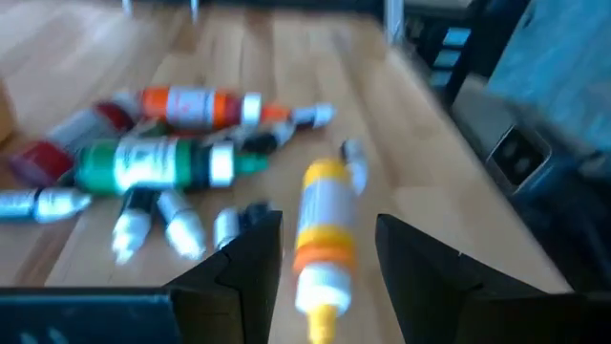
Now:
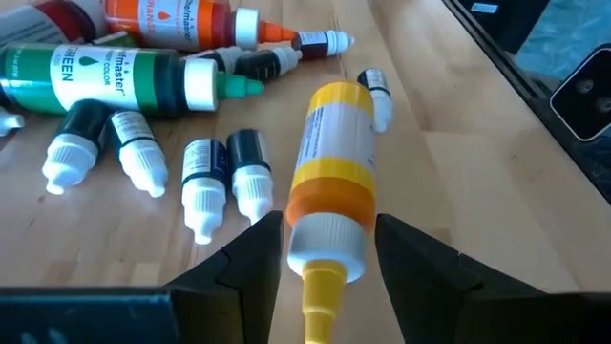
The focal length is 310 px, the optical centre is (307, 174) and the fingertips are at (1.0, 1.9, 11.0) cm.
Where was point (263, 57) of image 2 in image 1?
[265, 138]
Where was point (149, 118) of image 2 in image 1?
[185, 193]
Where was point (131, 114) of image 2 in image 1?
[173, 191]
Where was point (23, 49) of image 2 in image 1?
[95, 148]
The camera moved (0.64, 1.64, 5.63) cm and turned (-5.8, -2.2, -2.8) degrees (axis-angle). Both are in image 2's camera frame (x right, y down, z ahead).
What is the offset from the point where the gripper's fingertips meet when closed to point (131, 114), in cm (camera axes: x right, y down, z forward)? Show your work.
In image 1: (173, 191)
Lens distortion: small
Without the rotation = (173, 191) rotated by (5.8, 2.2, 2.8) degrees = (187, 153)
Disparity in x = 187 - 131 = 56 px
Pixels from centre = 187 - 307 = -120 px
Depth = (focal length * move right - pixels from centre * move ahead) / disparity = (310 * 0.64 - (-120) * 5.63) / 56 = (198.4 - (-675.6)) / 56 = 874 / 56 = 15.6 cm
Right of the camera ~ -9.0 cm
Down from the camera ~ -3.1 cm
From the fingertips = (right, down, depth) - fingertips = (-9.0, -3.1, 15.6) - (1.0, 1.9, 11.0) = (-10.0, -5.0, 4.6) cm
Between the fingers? no
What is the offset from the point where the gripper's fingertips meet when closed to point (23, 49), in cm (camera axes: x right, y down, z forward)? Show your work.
In image 1: (95, 148)
Lens distortion: small
Without the rotation = (95, 148) rotated by (5.8, 2.2, 2.8) degrees = (111, 107)
Disparity in x = 111 - 23 = 88 px
Pixels from centre = 111 - 307 = -196 px
Depth = (focal length * move right - pixels from centre * move ahead) / disparity = (310 * 0.64 - (-196) * 5.63) / 88 = (198.4 - (-1103.48)) / 88 = 1301.88 / 88 = 14.8 cm
Right of the camera ~ -13.7 cm
Down from the camera ~ -6.1 cm
From the fingertips = (right, down, depth) - fingertips = (-13.7, -6.1, 14.8) - (1.0, 1.9, 11.0) = (-14.7, -8.0, 3.8) cm
Between the fingers? no
